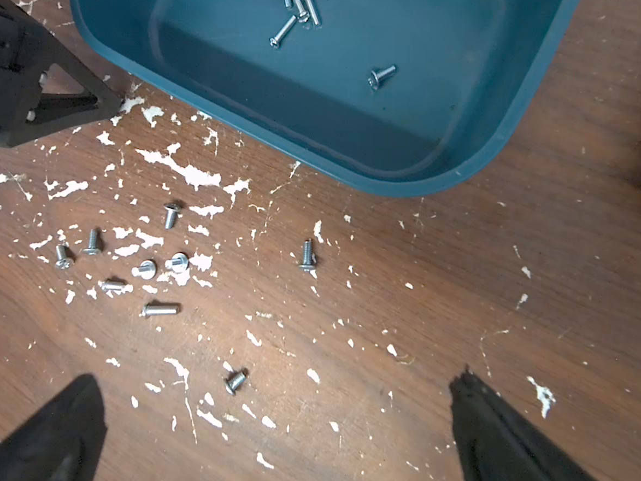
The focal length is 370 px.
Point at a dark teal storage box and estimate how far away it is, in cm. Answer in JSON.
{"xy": [312, 137], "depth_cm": 23.1}
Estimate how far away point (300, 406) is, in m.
0.217
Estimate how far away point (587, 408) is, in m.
0.184
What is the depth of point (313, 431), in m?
0.214
